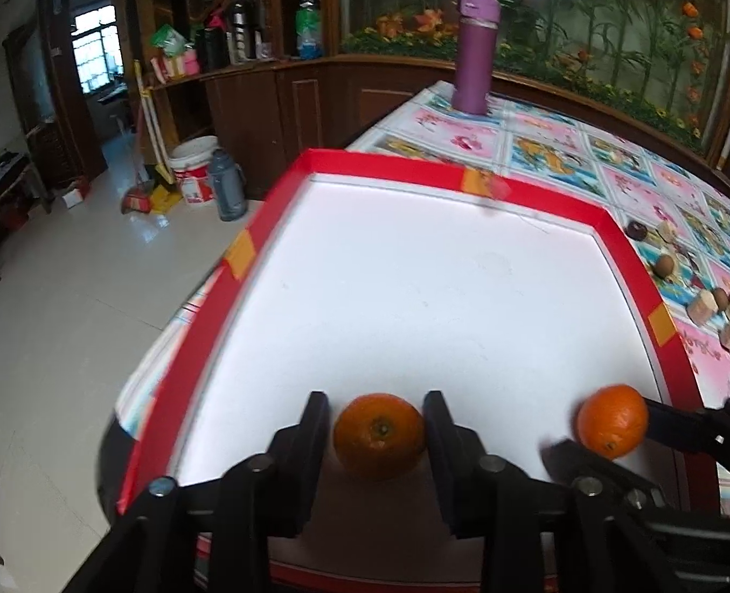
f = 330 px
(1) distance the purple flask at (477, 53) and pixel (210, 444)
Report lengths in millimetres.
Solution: About 570 mm.
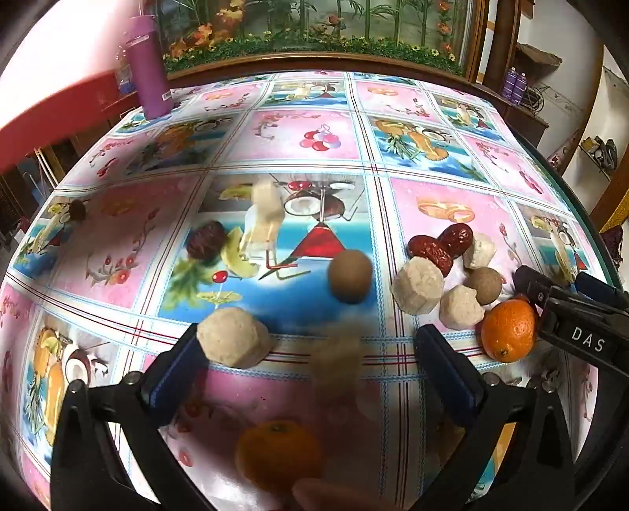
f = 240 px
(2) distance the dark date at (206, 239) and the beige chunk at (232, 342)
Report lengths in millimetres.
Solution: About 84 mm.
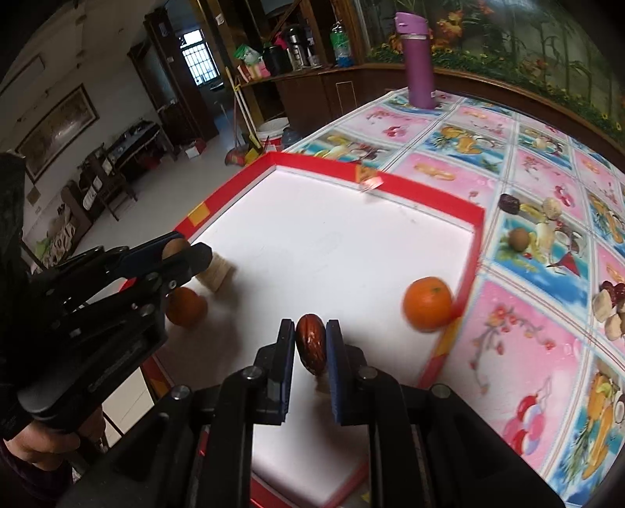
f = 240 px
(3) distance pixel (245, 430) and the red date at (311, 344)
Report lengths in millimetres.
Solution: About 61 mm.
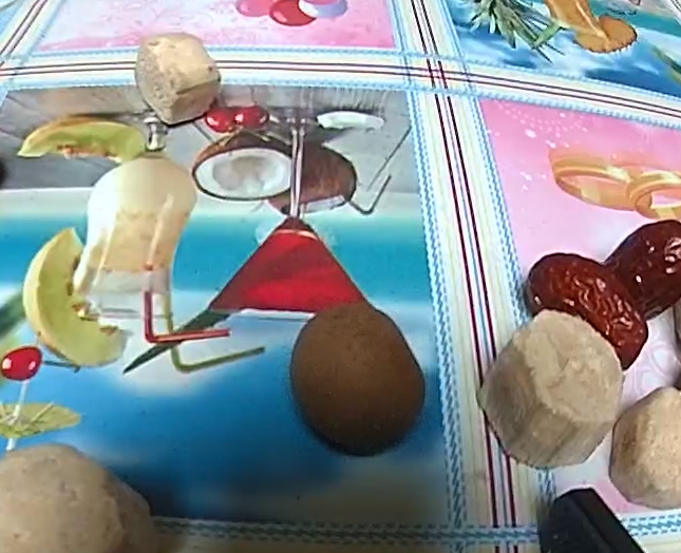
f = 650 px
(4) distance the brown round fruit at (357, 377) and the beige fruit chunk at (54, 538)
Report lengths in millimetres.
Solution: About 56 mm.
